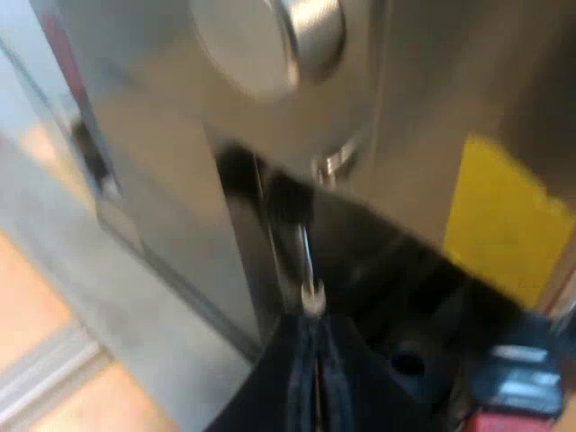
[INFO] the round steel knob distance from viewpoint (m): 0.119
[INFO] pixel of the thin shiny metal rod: [307, 270]
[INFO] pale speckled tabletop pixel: not in frame
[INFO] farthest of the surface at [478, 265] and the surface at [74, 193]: surface at [74, 193]
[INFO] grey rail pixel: [45, 369]
